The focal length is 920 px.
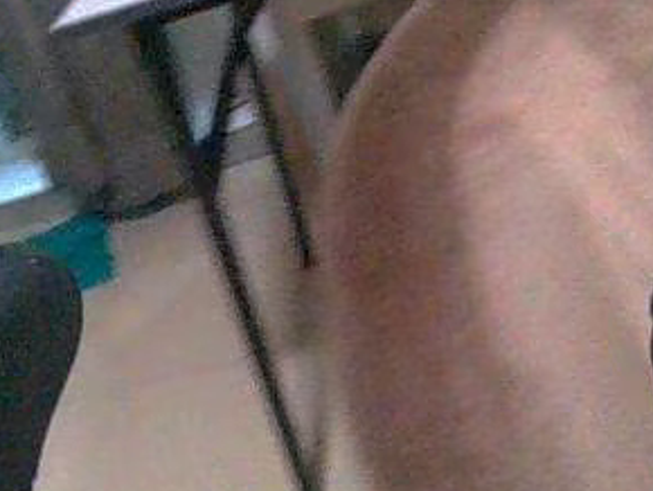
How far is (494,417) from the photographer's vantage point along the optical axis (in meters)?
0.469

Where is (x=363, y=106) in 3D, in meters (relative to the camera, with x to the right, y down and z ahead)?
(0.023, -0.087, 0.575)

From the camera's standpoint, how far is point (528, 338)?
493mm

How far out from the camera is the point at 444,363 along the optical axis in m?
0.474

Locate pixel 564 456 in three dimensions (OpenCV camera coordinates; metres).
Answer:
(0.121, 0.107, 0.474)

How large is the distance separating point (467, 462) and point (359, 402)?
0.199 feet

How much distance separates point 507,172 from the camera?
1.755 feet

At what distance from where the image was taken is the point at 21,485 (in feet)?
0.262

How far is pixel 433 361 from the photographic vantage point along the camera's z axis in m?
0.473

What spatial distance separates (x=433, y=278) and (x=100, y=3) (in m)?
0.488

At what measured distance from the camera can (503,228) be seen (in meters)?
0.517

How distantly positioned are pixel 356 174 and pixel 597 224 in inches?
5.86

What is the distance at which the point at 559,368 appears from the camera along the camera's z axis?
19.52 inches

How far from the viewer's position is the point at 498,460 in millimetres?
463

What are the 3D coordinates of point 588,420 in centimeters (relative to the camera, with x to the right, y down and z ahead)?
(13.8, 9.2, 49.0)

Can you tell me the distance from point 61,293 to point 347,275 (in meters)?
0.406
